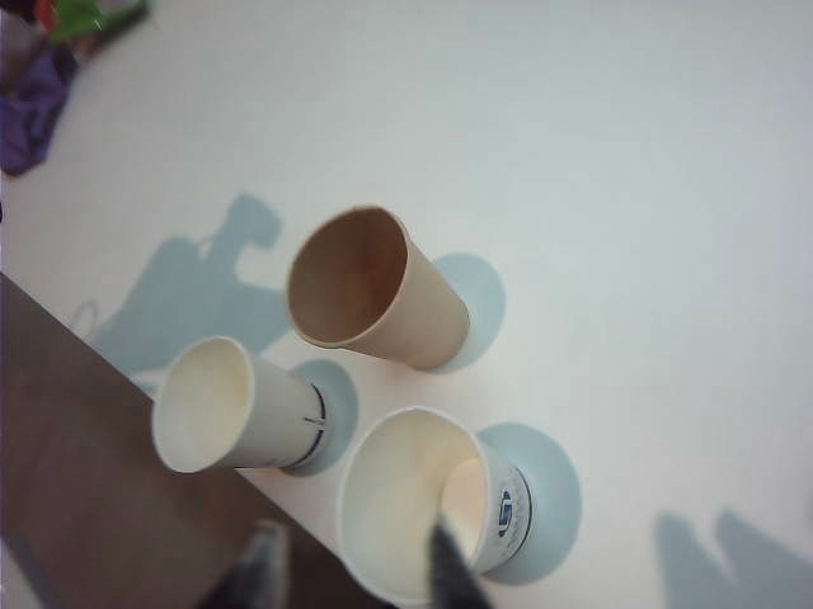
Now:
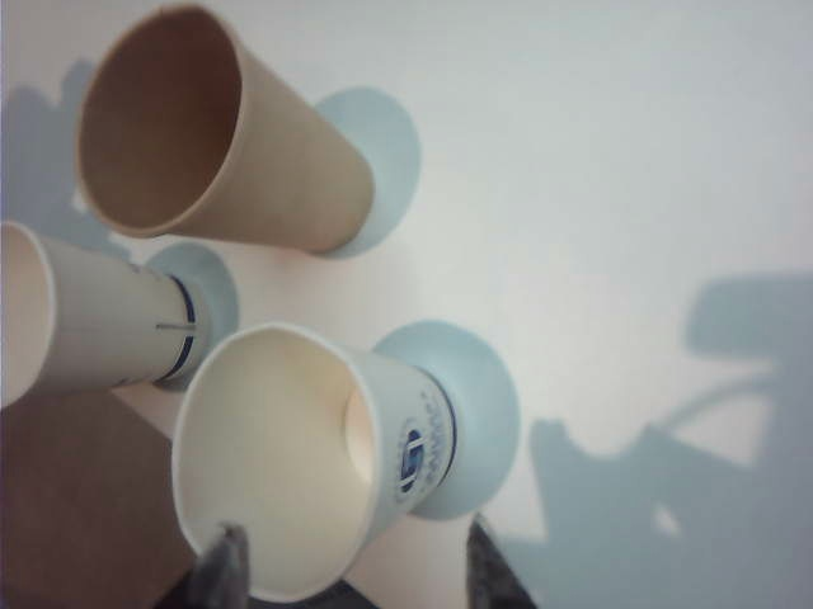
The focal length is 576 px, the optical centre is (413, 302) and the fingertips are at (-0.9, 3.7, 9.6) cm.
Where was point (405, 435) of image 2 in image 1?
[502, 492]
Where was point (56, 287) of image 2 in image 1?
[255, 381]
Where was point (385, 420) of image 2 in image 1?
[492, 474]
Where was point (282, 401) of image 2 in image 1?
[406, 471]
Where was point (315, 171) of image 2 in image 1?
[438, 310]
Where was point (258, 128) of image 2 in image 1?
[413, 281]
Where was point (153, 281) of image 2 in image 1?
[302, 385]
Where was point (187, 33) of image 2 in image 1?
[367, 223]
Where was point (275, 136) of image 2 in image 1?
[421, 286]
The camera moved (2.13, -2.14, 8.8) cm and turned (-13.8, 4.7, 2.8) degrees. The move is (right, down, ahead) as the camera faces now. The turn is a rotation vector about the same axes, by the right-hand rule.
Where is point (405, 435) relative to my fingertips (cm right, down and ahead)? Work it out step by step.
Match in image 1: (502, 492)
Lens distortion: small
With the camera's turn undone = (502, 492) rotated by (13.8, -4.7, -2.8) degrees = (456, 343)
Disparity in y = 343 - 435 = -92 px
Pixels from centre = 343 - 302 = 41 px
Depth = (focal length · move down - pixels from centre · move ahead) / disparity = (576 · (-2.14) - 41 · 8.8) / (-92) = (-1232.64 - 360.8) / (-92) = -1593.44 / (-92) = 17.3 cm
Right of the camera = (x - centre x) · depth / focal length = (405 - 413) · 17.3 / 576 = -0.2 cm
Down from the camera = (y - centre y) · depth / focal length = (435 - 302) · 17.3 / 576 = 4.0 cm
Offset = (right, down, depth) - fingertips = (-0.2, 4.0, 17.3) - (-0.9, 3.7, 9.6) = (0.7, 0.3, 7.7) cm
Would the fingertips close on that exact spot? no
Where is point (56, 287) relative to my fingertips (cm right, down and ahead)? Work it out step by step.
Match in image 1: (255, 381)
Lens distortion: small
With the camera's turn undone = (255, 381) rotated by (13.8, -4.7, -2.8) degrees = (205, 251)
Disparity in x = 205 - 56 = 149 px
Pixels from centre = 205 - 413 = -208 px
Depth = (focal length · move right - pixels from centre · move ahead) / disparity = (576 · 2.13 - (-208) · 8.8) / 149 = (1226.88 - (-1830.4)) / 149 = 3057.28 / 149 = 20.5 cm
Right of the camera = (x - centre x) · depth / focal length = (56 - 413) · 20.5 / 576 = -12.7 cm
Down from the camera = (y - centre y) · depth / focal length = (287 - 302) · 20.5 / 576 = -0.5 cm
Offset = (right, down, depth) - fingertips = (-12.7, -0.5, 20.5) - (-0.9, 3.7, 9.6) = (-11.8, -4.2, 10.9) cm
Would the fingertips close on that exact spot? no
